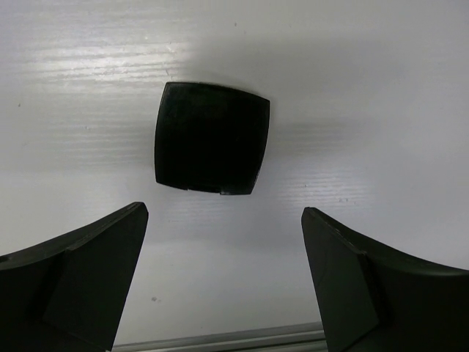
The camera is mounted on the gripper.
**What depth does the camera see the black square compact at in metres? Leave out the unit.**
0.173

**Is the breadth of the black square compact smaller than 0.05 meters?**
No

